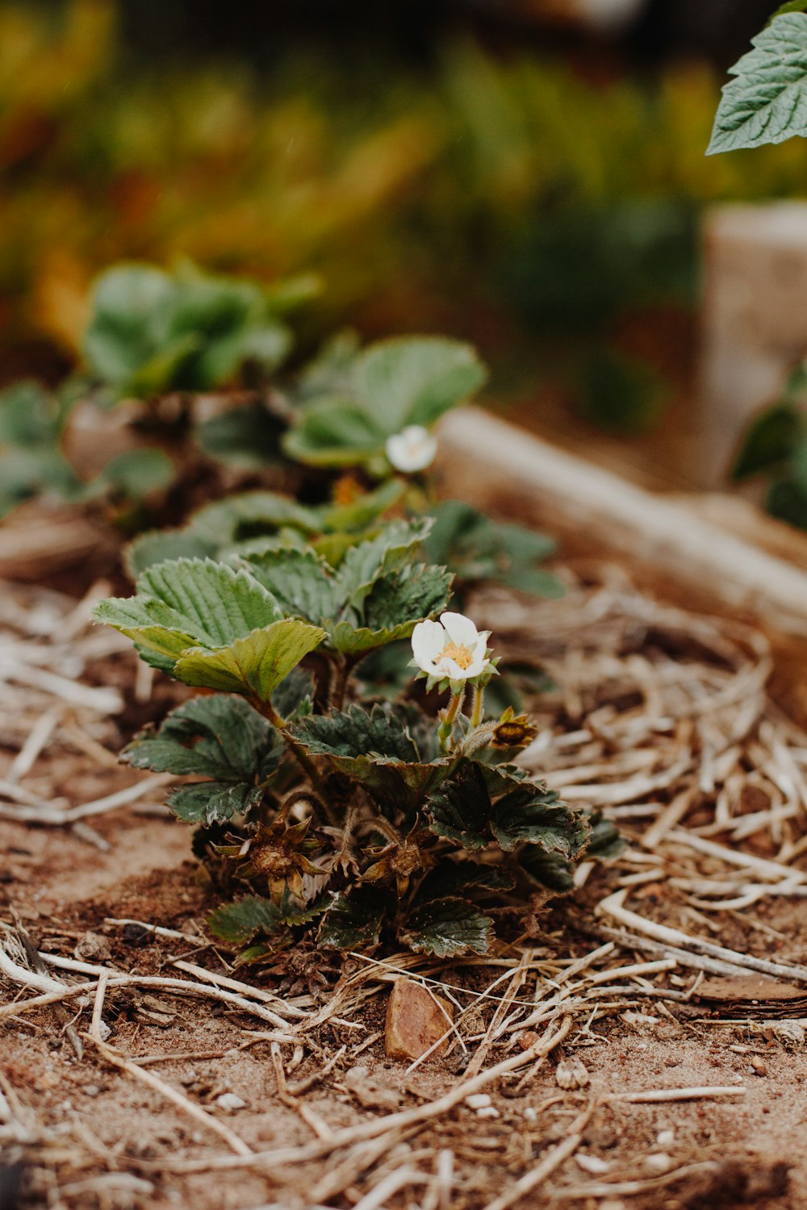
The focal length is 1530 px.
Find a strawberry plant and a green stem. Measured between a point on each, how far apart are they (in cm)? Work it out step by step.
Strawberry plant: pixel (344, 753), depth ≈ 49.4 cm
Green stem: pixel (293, 747), depth ≈ 50.2 cm
Gap across the image ≈ 1.7 cm
Depth gap = 50.2 - 49.4 = 0.8 cm
Total distance = √(gap across the image² + depth gap²) = √(1.7² + 0.8²) = 1.9 cm
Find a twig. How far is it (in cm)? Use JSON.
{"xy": [173, 1096], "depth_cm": 45.2}
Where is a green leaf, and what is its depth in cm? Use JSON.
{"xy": [211, 627], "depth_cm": 49.6}
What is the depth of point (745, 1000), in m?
0.51
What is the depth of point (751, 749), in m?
0.65
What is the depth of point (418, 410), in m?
0.67
